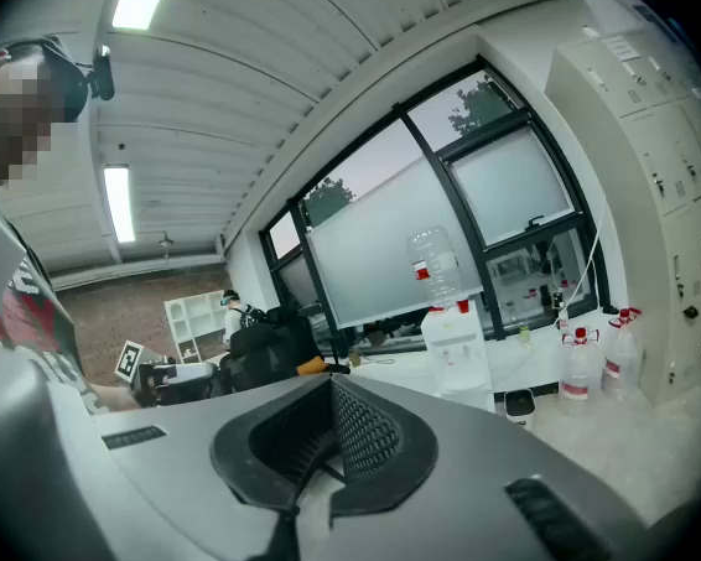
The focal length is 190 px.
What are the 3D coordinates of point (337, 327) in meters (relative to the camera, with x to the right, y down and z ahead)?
(-0.157, 0.582, 2.259)

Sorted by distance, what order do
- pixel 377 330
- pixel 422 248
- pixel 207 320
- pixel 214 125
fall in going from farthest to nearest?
pixel 207 320 > pixel 377 330 > pixel 214 125 > pixel 422 248

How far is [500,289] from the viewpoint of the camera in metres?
1.276

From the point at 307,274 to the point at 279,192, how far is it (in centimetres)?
111.3

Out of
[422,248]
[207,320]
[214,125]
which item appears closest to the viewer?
[422,248]

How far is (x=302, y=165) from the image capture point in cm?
178.9

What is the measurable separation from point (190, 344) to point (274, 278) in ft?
5.536

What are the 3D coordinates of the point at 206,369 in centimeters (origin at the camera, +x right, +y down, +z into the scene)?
(-20.2, 12.8, 20.6)

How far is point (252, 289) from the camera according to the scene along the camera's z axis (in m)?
2.725

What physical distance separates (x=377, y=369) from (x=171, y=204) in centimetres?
303.4

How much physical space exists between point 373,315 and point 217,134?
7.840 feet

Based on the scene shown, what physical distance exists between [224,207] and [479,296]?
10.535ft

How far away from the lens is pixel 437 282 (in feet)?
3.042

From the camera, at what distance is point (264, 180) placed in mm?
1986

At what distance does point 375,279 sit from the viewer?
6.199ft

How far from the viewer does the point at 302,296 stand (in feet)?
8.464

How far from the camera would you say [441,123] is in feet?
4.052

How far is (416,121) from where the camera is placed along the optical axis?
134.4 cm

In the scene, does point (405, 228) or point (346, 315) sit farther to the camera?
point (346, 315)

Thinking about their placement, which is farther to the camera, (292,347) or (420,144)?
(292,347)

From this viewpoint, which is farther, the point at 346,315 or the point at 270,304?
the point at 270,304

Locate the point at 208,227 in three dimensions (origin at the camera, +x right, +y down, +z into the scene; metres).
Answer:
(-2.257, -0.861, 2.461)

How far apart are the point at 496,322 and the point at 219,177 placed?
10.155 feet
